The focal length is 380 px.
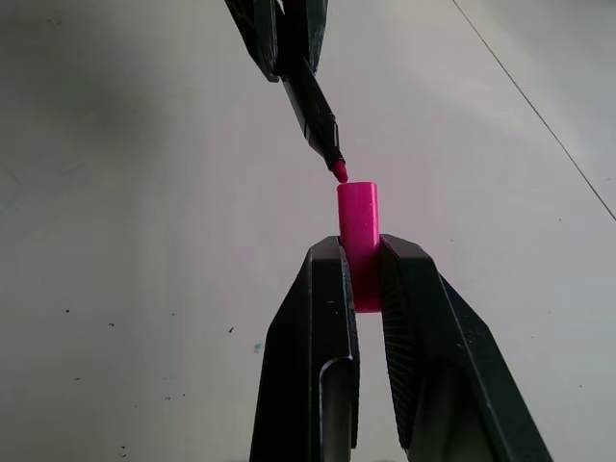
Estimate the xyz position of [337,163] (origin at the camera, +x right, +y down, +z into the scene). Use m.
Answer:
(0.010, -0.021, 0.116)

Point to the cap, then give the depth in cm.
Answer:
(358,231), 9.5 cm

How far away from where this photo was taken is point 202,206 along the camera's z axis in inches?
7.46

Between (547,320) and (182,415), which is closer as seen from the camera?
(182,415)

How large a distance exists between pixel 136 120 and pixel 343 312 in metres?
0.198

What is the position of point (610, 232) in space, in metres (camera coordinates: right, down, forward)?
(0.179, 0.001, 0.218)

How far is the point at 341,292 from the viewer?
7.0cm

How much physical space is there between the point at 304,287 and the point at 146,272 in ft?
0.377

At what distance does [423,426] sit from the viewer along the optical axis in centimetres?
6.5

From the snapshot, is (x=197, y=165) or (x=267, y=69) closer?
(x=267, y=69)

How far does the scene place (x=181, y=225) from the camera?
0.182 m

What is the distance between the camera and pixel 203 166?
0.204 meters

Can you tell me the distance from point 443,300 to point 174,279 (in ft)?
0.418

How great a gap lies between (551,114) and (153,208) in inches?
11.14

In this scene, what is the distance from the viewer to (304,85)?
132mm

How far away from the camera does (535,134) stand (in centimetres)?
26.2

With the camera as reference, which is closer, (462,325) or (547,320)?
(462,325)

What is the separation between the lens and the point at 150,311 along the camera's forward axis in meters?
0.156
